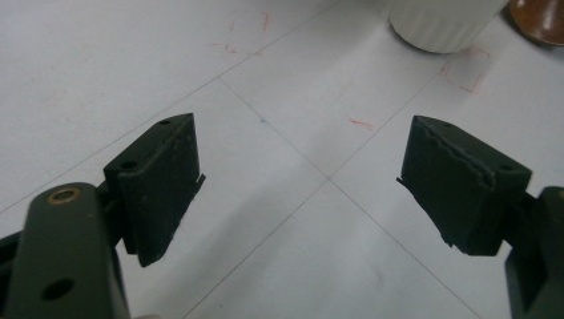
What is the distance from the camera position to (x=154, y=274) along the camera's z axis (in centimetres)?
12.5

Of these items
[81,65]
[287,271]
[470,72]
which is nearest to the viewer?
[287,271]

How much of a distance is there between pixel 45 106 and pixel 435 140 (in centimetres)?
19.4

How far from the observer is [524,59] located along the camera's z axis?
20.5 centimetres

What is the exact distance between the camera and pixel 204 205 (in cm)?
14.1

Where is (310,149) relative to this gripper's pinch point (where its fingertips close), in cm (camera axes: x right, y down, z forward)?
(1.1, -0.1, 5.3)

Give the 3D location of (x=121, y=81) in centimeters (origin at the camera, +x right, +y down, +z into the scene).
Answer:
(-9.6, -4.7, 17.2)

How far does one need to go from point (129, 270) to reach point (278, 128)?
0.331 ft

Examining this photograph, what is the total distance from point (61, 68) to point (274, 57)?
0.427ft

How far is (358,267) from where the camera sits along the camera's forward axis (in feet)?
0.436

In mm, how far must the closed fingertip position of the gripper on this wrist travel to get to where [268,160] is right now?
50

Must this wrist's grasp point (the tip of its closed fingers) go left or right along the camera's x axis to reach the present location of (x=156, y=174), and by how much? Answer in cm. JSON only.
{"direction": "left", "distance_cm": 3.9}

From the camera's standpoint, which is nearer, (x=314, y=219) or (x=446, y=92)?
(x=314, y=219)

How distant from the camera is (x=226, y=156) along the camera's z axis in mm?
155

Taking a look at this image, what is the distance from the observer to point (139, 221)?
0.074 metres

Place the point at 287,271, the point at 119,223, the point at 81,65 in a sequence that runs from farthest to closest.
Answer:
the point at 81,65, the point at 287,271, the point at 119,223

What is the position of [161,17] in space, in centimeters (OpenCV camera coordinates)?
(-8.4, -9.9, 20.0)

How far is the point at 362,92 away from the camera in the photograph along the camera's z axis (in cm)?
18.2

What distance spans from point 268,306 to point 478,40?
23.0cm

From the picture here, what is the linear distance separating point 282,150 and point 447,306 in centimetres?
10.7

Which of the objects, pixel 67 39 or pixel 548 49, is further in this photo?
pixel 548 49

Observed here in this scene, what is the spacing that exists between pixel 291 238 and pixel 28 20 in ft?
0.725

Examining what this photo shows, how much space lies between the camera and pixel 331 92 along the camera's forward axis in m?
0.180

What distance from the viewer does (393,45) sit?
204 mm

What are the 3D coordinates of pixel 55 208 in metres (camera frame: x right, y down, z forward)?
(-0.053, 0.011, 0.066)

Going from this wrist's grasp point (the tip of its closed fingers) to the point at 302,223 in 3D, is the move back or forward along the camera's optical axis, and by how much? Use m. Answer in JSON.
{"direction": "forward", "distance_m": 0.033}
